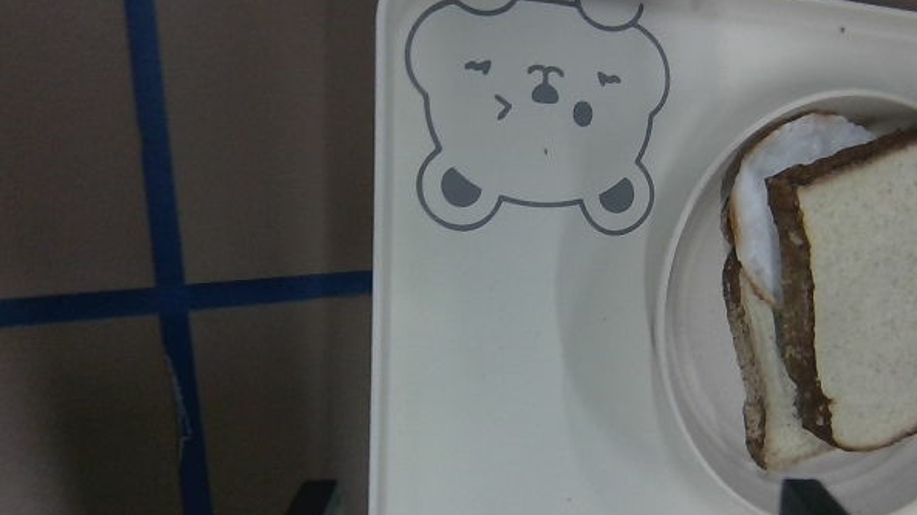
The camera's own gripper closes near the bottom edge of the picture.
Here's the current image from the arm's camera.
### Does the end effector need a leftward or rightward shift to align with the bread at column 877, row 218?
Right.

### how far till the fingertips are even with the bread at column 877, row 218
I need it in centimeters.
13.9cm.

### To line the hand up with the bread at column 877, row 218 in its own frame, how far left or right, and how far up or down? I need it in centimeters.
Right: 14.0cm and up: 5.1cm.

